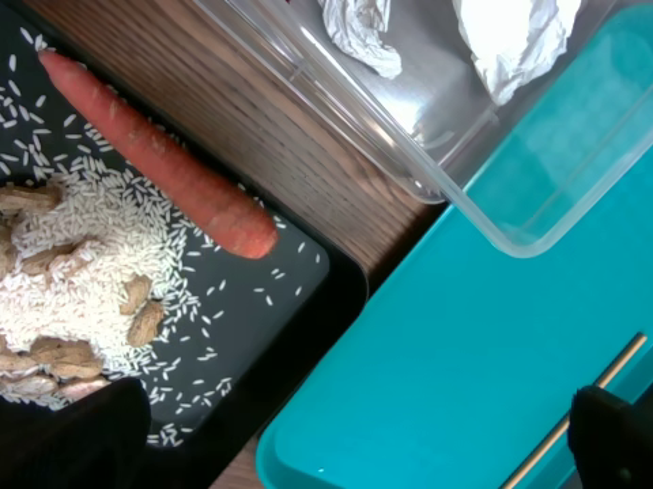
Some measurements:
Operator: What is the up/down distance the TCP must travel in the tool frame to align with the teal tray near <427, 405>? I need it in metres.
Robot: 0.189 metres down.
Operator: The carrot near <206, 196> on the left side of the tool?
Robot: yep
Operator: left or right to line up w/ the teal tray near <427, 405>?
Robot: Right, judging by the image.
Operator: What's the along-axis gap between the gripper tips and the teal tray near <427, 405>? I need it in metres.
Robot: About 0.181 metres along the axis.
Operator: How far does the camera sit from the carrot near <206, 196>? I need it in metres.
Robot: It's roughly 0.211 metres from the lens.
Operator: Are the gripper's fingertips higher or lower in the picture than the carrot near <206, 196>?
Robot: The gripper's fingertips are lower in the picture.
